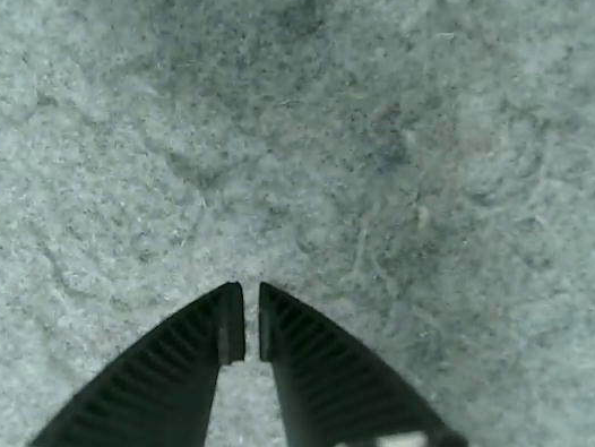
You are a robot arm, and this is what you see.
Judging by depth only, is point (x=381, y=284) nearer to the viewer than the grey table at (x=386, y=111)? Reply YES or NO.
NO
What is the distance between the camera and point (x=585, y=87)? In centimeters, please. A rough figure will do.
16 centimeters
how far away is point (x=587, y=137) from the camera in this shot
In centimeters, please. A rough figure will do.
17 centimeters
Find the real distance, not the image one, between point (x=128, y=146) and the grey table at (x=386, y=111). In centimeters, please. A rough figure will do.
8 centimeters
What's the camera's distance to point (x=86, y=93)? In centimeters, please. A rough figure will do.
15 centimeters
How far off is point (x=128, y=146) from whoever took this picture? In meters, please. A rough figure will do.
0.16 meters
